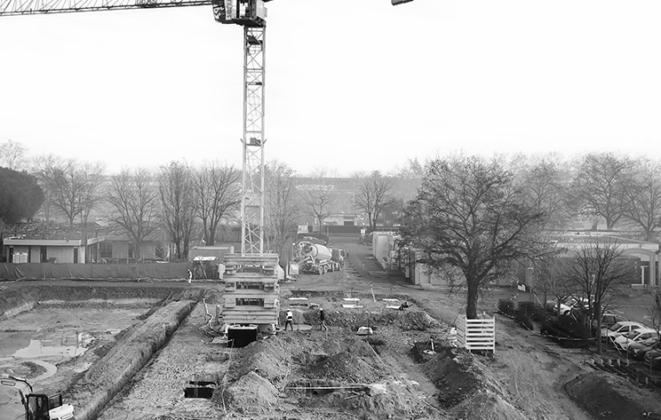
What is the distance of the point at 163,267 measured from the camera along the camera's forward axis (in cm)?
4624

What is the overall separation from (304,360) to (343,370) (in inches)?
121

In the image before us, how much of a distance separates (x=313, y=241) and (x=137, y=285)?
2723 cm

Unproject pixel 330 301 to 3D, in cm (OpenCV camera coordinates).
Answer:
(-5, 558, 3839)

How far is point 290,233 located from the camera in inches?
2451

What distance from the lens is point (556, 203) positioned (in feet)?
227

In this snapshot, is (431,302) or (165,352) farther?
(431,302)

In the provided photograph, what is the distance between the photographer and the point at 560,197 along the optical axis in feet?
244

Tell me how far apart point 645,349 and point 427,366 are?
7.95 m

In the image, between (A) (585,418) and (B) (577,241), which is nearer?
(A) (585,418)

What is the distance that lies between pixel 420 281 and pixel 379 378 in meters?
23.6

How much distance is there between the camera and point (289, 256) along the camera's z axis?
5209 cm

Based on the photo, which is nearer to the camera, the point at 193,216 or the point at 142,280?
the point at 142,280

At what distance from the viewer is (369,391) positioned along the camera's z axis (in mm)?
19152

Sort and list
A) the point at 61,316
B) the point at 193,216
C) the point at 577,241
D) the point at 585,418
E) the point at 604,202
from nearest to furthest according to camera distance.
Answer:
1. the point at 585,418
2. the point at 61,316
3. the point at 577,241
4. the point at 193,216
5. the point at 604,202

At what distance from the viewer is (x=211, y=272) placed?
4650 centimetres

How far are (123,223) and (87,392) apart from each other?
42.2 meters

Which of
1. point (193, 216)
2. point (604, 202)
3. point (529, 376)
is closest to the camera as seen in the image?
point (529, 376)

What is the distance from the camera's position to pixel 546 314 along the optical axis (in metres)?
30.4

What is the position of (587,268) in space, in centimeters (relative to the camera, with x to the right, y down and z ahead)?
(1010, 230, 2517)

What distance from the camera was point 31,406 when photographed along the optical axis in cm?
1618

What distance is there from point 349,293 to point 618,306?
50.7 feet

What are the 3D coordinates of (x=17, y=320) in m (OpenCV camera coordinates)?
(-17.60, 6.24, 34.53)
